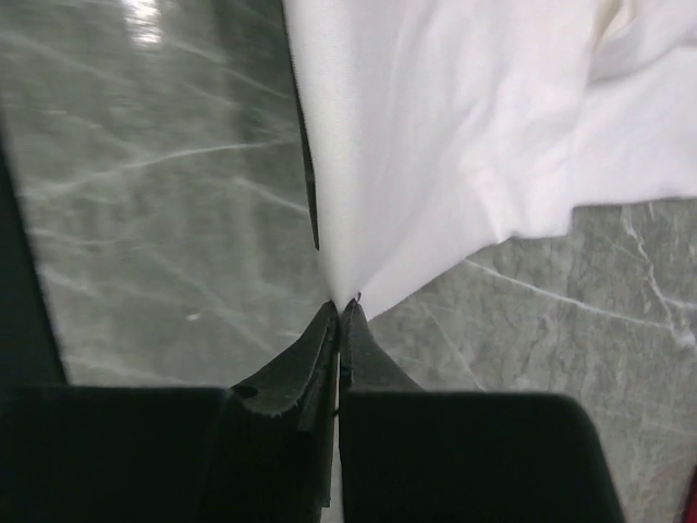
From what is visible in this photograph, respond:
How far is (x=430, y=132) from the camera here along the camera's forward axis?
220 millimetres

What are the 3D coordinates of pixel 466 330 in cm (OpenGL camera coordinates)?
(7.3, -4.8, -28.7)

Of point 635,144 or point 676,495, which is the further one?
point 676,495

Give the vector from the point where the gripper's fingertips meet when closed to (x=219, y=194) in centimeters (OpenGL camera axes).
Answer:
(-6.8, 5.3, -7.8)

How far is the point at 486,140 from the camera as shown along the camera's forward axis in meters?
0.23

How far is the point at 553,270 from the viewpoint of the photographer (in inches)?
11.20

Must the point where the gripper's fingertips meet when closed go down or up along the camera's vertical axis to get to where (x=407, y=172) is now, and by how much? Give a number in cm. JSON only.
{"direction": "up", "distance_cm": 6.3}

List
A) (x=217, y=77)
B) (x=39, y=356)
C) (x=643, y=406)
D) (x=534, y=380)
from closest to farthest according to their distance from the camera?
(x=217, y=77) < (x=39, y=356) < (x=534, y=380) < (x=643, y=406)

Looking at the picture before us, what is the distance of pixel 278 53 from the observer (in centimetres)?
21.0

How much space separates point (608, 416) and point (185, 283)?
33.5cm

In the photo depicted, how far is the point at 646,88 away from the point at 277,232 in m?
0.23

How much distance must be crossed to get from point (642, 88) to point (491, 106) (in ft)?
0.31

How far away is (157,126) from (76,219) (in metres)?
0.06

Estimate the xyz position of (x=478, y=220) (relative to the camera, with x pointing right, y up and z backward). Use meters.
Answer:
(0.070, 0.022, -0.247)

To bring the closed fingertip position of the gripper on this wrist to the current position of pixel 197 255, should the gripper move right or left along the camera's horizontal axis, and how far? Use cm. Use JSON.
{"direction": "left", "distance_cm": 8.2}

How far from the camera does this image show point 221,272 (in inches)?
9.49

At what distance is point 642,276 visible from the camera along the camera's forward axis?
0.30 meters

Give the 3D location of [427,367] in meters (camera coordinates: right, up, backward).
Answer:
(0.048, -0.073, -0.290)

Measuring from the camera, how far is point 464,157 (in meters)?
0.23

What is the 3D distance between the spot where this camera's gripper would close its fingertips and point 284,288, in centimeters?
10.9

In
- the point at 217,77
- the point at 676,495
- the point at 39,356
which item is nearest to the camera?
the point at 217,77

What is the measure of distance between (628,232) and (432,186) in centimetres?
15.5

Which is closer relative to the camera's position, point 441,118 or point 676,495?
point 441,118

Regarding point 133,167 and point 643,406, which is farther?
point 643,406

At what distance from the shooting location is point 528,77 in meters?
0.22

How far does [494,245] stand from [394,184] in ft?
0.30

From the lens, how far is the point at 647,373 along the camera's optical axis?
334mm
